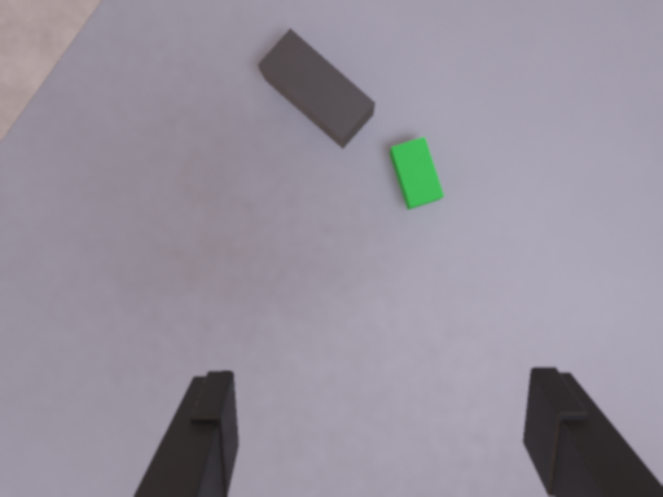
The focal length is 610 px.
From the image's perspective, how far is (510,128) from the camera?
1.358 ft

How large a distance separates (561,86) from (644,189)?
0.089 metres

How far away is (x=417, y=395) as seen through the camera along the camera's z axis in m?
0.411

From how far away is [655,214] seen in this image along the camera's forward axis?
1.343 feet

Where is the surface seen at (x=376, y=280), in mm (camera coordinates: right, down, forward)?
(30, 21, 414)

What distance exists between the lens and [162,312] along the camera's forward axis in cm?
41.9

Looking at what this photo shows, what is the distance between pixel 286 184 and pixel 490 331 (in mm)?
170

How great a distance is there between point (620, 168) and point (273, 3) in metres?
0.261

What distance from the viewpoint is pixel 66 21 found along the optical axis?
3.874ft

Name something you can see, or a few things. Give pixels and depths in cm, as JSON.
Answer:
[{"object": "block", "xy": [316, 88], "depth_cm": 38.6}]

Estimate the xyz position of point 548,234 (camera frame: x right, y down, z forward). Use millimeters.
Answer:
(146, -9, 411)

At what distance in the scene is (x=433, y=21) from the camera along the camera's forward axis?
16.45 inches

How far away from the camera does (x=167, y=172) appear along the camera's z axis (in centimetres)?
42.1

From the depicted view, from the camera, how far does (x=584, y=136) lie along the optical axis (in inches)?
16.23

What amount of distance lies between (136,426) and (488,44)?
35.4 cm
